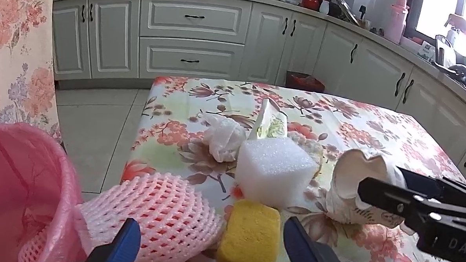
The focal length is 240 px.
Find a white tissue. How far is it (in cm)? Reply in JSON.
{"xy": [225, 135], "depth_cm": 28.9}
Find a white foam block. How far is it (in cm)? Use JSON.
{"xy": [275, 170], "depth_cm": 22.1}
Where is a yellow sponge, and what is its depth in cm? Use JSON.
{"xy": [249, 246], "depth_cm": 19.1}
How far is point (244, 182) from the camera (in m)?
0.255
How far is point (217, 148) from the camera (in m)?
0.288
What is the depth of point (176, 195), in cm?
19.1
